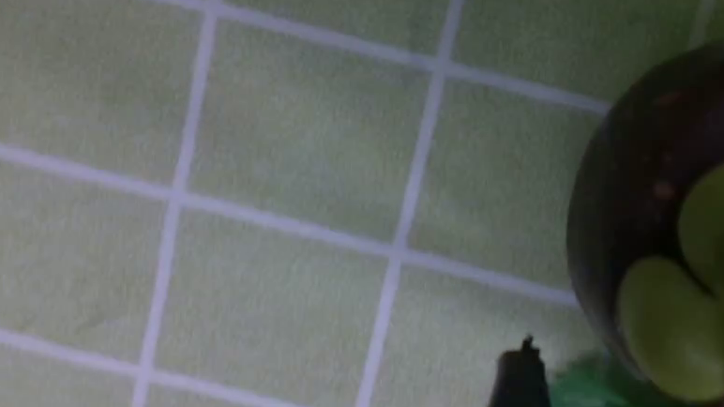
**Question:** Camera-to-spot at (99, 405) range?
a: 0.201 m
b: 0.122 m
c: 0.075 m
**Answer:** a: 0.201 m

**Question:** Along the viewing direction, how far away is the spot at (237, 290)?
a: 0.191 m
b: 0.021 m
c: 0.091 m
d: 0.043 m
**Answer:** a: 0.191 m

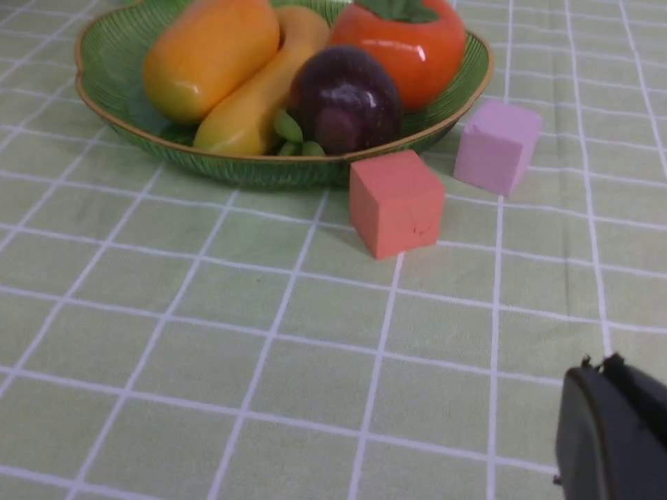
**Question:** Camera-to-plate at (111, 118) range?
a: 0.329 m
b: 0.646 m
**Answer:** a: 0.329 m

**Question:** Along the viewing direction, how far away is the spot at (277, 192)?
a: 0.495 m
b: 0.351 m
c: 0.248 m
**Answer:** b: 0.351 m

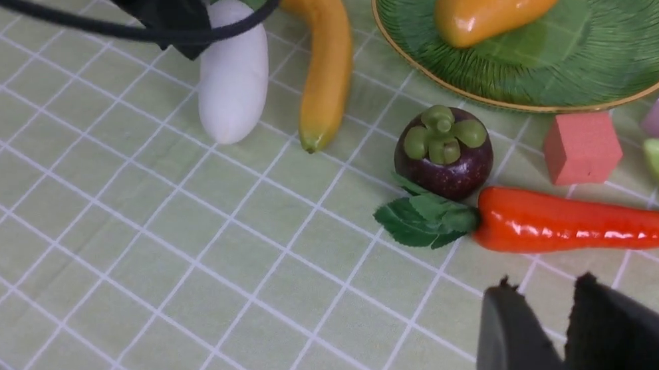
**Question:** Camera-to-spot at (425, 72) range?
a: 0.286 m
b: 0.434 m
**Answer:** b: 0.434 m

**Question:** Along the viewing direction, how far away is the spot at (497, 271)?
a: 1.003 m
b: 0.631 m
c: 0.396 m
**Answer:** c: 0.396 m

